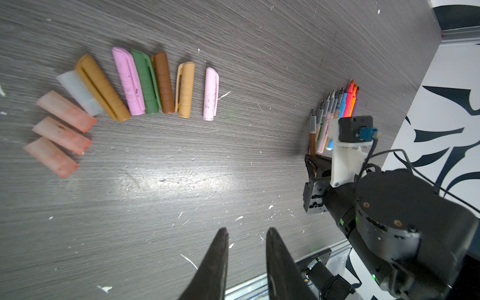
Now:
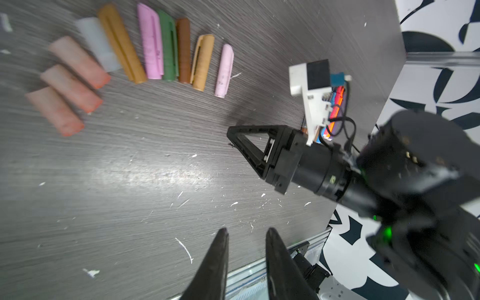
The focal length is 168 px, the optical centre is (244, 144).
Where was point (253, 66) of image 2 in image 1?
[243, 82]
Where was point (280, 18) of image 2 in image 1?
[269, 28]
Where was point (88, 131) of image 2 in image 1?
[84, 168]
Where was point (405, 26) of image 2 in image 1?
[436, 1]
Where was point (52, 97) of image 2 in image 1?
[46, 145]
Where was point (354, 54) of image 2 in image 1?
[367, 47]
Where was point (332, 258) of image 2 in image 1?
[359, 264]
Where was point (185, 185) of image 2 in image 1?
[184, 206]
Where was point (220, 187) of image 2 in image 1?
[221, 204]
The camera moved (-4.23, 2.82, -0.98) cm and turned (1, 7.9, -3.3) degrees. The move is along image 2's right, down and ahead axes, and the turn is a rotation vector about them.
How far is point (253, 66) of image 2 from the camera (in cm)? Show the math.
Same point in image 1: (243, 82)
Lens distortion: small, but non-square pixels can throw off triangulation
Depth by eye: about 24.2 cm
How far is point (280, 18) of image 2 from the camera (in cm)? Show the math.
Same point in image 1: (269, 28)
Lens distortion: small, but non-square pixels can throw off triangulation
Depth by eye: about 24.2 cm
